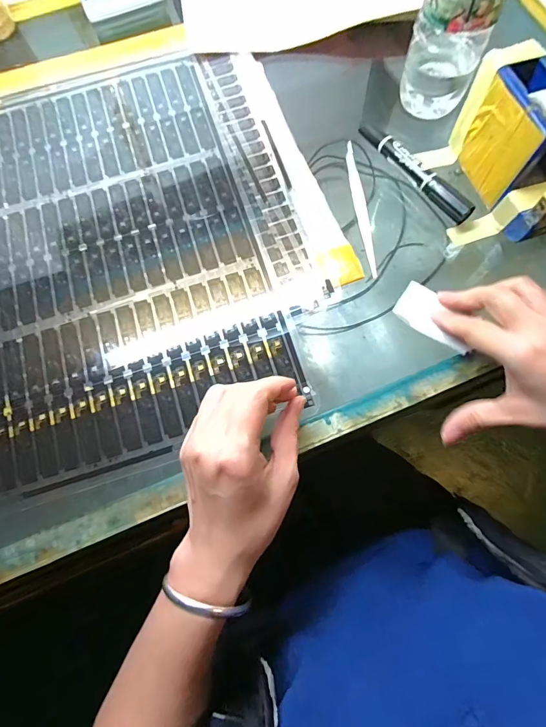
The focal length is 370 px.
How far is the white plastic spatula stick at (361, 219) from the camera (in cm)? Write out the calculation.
Edge pixels: (347, 142), (376, 278)
Real size across the view ≈ 12.9 cm
Apparent size = √((376 − 347)² + (278 − 142)²) = 139 px
Depth = focal length × real size ÷ apparent size = 370 × 12.9 ÷ 139 = 34.3 cm
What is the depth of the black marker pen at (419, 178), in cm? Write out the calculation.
Edge pixels: (366, 126), (469, 218)
Real size across the view ≈ 13.0 cm
Apparent size = √((469 − 366)² + (218 − 126)²) = 138 px
Depth = focal length × real size ÷ apparent size = 370 × 13.0 ÷ 138 = 34.9 cm
